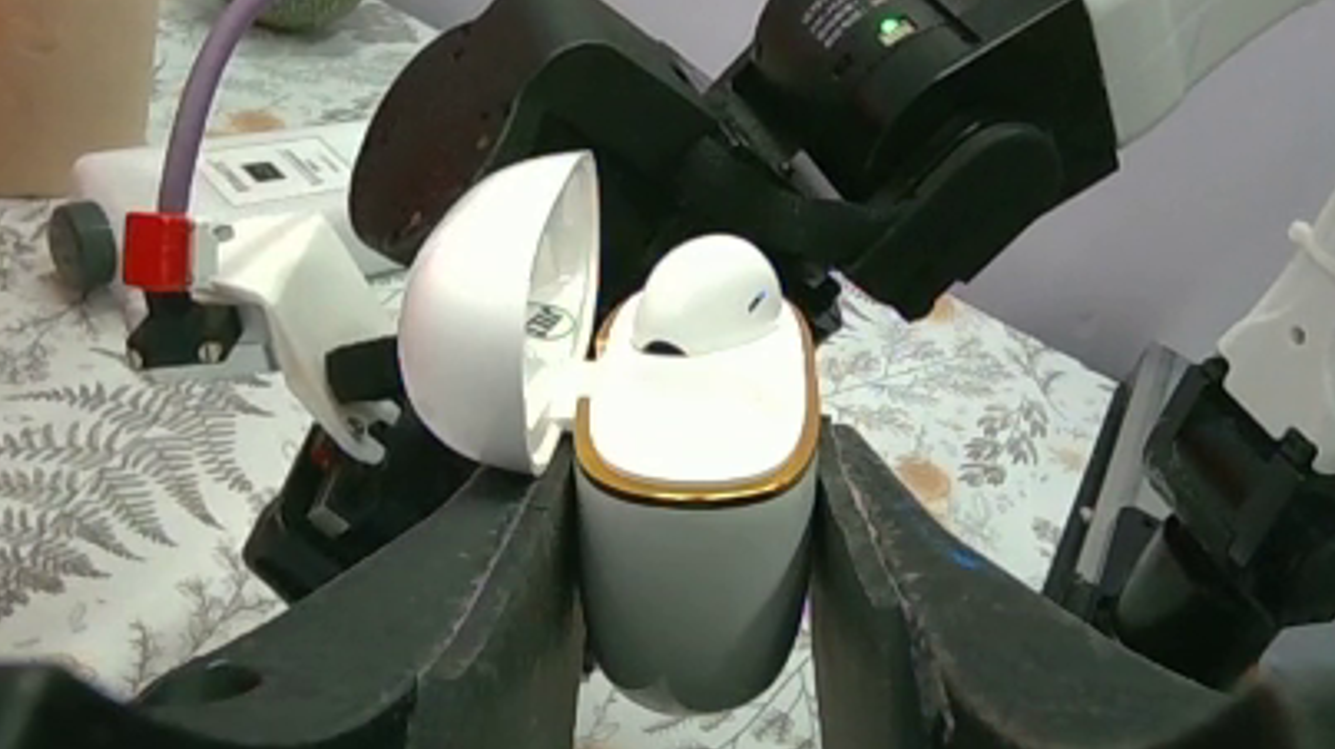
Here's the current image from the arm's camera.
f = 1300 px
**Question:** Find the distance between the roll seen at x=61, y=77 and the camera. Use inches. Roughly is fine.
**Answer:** approx. 22 inches

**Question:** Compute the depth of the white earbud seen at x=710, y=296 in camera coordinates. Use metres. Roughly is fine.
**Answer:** approx. 0.14 metres

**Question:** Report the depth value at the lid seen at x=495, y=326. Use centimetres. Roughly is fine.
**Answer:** approx. 11 centimetres

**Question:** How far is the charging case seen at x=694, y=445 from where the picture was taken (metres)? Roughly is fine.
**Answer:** approx. 0.12 metres

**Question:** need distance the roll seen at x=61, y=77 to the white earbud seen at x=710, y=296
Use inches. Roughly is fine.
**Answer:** approx. 20 inches

